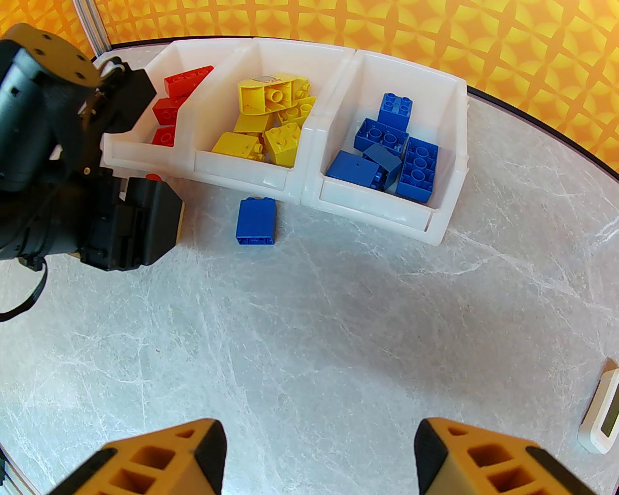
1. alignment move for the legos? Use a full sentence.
The move is 2.8 centimeters to the left and 5.4 centimeters up.
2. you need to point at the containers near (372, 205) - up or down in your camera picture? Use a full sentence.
It has to go up to point at the containers.
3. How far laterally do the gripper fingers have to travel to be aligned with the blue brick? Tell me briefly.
Just about 5.0 centimeters to the left.
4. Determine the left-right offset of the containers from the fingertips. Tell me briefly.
I'd say 4.5 centimeters to the right.
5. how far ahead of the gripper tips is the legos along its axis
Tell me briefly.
Estimated 23.1 centimeters.
